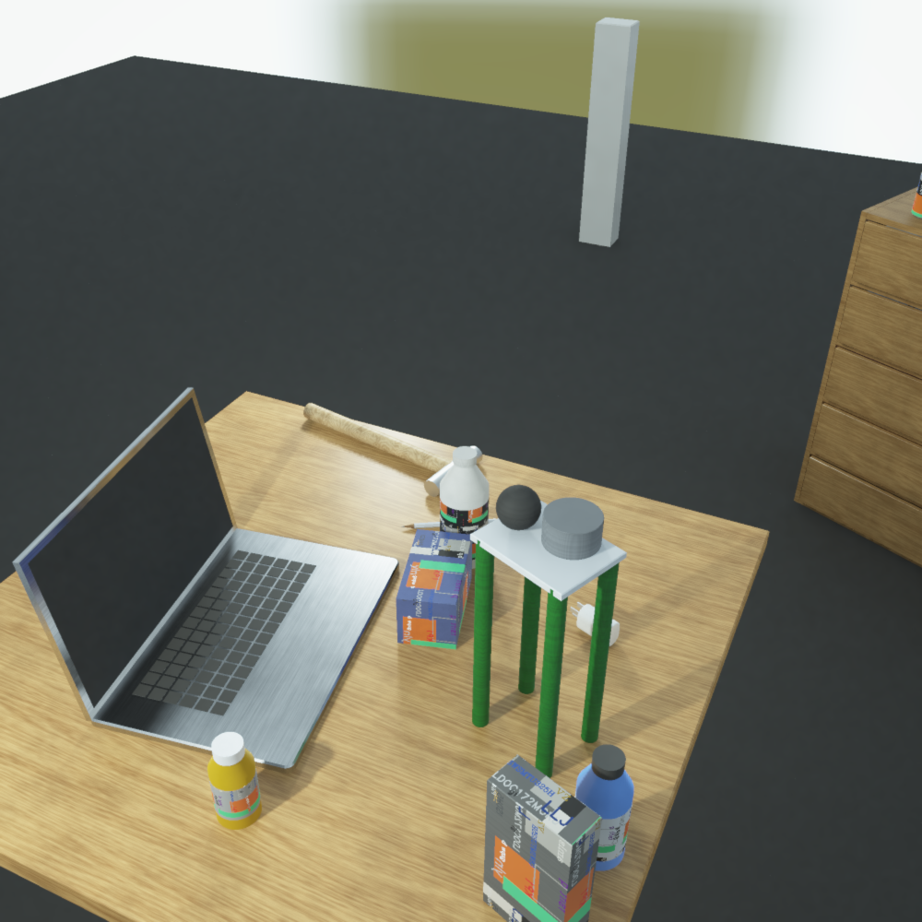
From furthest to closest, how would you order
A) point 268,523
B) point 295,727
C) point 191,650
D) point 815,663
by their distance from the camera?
point 815,663 → point 268,523 → point 191,650 → point 295,727

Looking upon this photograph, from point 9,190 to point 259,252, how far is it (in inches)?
54.33

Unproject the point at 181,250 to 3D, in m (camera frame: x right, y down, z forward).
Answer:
(-1.089, -0.820, 4.025)

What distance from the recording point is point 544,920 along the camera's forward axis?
2.918 ft

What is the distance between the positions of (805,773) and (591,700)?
1.089 metres

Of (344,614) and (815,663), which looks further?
(815,663)

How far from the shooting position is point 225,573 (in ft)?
4.323

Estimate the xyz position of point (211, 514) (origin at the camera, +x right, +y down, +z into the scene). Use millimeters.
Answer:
(-322, 70, 1335)

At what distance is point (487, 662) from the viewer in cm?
107.5

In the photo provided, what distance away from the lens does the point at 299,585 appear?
4.265 feet

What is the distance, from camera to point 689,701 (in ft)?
3.816

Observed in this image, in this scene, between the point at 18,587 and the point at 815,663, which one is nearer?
the point at 18,587

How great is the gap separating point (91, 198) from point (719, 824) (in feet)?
12.423

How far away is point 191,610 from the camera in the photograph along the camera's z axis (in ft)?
4.140

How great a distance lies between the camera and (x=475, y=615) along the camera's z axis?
104.3 cm

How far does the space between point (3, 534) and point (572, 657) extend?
183.5 centimetres

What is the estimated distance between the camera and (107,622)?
1138mm
